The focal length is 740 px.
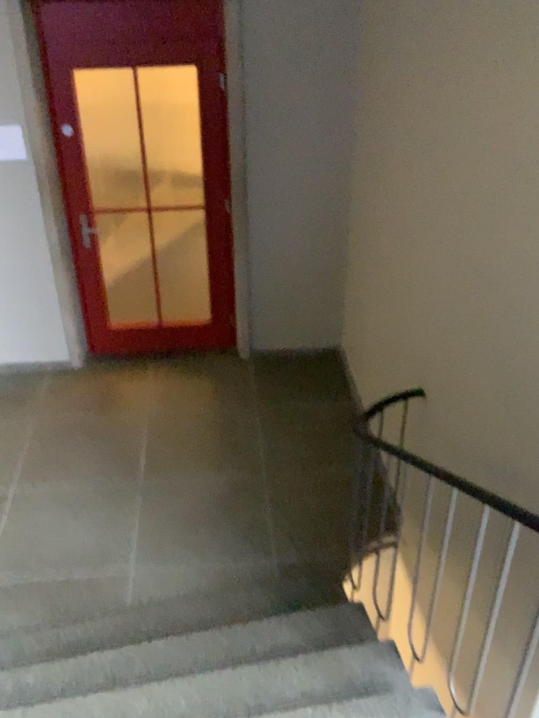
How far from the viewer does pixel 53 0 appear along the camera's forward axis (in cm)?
419

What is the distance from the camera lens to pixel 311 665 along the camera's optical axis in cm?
275

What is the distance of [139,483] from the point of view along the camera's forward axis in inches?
168

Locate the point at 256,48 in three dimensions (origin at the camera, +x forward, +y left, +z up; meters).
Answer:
(4.39, 0.08, 1.82)

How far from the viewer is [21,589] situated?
3.59m

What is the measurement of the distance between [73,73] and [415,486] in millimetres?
3194

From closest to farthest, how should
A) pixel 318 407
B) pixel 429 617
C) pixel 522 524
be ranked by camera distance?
pixel 522 524, pixel 429 617, pixel 318 407

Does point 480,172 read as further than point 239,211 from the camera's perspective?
No

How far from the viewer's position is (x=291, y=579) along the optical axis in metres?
3.54

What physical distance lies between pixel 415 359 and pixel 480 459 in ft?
2.97

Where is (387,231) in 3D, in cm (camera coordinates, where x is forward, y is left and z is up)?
(392, -62, 67)

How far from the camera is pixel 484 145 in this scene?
254 cm

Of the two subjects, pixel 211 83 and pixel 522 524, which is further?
pixel 211 83

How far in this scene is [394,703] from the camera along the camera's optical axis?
2.47 metres

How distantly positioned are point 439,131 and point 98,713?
2.54 meters

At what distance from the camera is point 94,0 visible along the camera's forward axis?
421 centimetres

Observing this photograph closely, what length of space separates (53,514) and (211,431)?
1123 mm

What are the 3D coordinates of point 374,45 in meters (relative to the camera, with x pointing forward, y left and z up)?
(3.96, -0.55, 1.65)

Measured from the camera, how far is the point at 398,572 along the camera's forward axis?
3.43 metres

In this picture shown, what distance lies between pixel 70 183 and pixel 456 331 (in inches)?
117

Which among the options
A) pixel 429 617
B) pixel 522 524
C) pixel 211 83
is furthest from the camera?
pixel 211 83

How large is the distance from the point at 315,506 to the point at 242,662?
1360 millimetres

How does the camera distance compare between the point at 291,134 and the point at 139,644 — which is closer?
the point at 139,644
